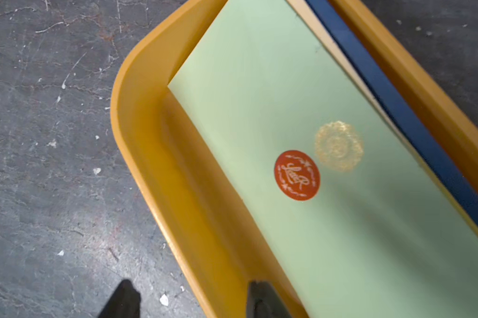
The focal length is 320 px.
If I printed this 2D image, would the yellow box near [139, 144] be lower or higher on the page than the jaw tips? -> The yellow box near [139, 144] is higher in the 2D image.
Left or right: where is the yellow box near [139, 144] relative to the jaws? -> Going by the photo, left.
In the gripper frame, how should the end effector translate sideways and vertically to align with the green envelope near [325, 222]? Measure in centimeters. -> You'd move 7.3 cm to the right and 4.7 cm down.
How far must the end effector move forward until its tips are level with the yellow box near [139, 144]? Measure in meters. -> Roughly 0.119 m ahead of the tips.
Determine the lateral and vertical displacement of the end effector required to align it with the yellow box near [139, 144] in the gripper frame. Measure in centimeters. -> To center the yellow box near [139, 144] on the tool axis, the gripper moves 4.1 cm to the left and 2.4 cm down.
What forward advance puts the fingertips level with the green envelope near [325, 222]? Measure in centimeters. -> Approximately 7.6 cm.
